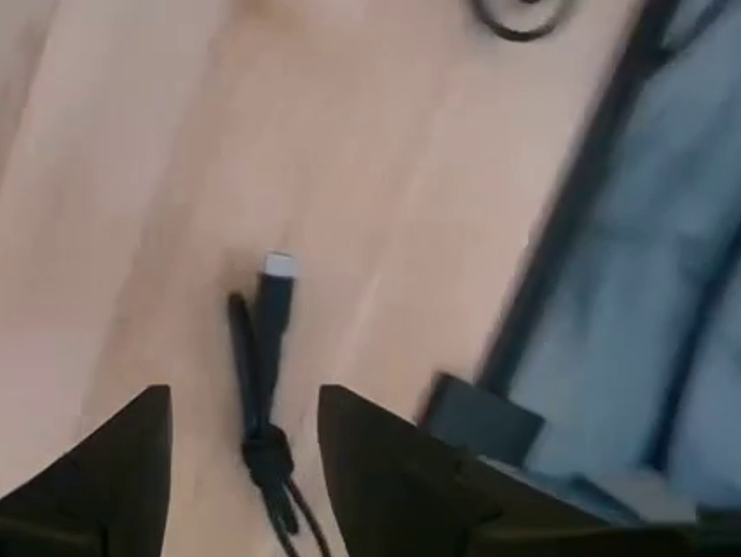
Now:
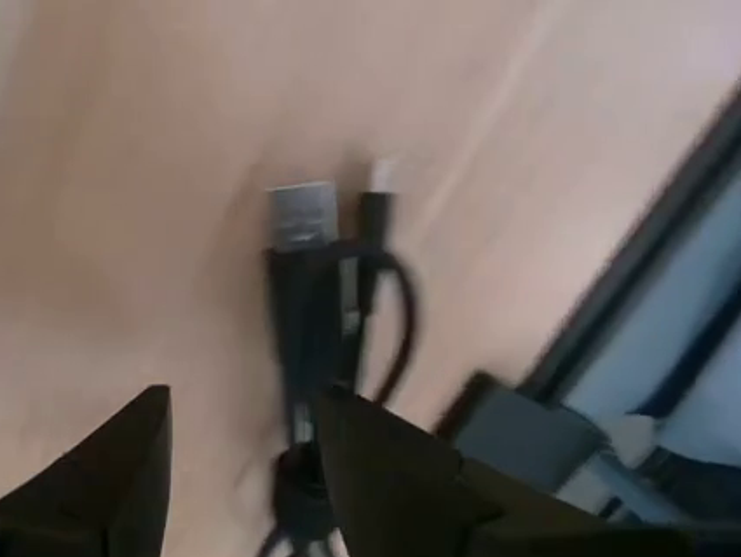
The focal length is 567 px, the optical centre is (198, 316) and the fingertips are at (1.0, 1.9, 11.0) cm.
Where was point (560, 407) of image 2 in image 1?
[509, 401]
